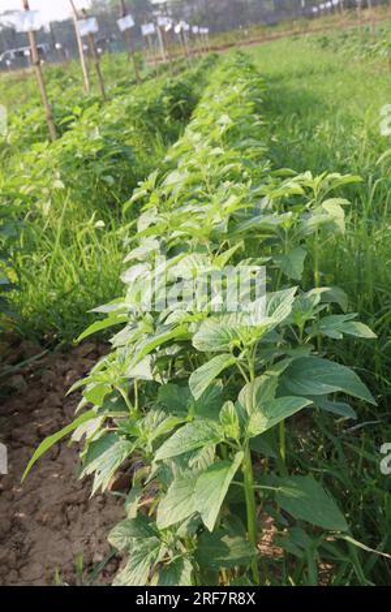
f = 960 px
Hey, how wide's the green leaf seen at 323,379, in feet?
0.2 ft.
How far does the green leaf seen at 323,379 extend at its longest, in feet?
0.5 ft.
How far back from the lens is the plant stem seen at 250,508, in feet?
5.5 ft.
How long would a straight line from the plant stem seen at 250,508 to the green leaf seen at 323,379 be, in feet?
0.9 ft.
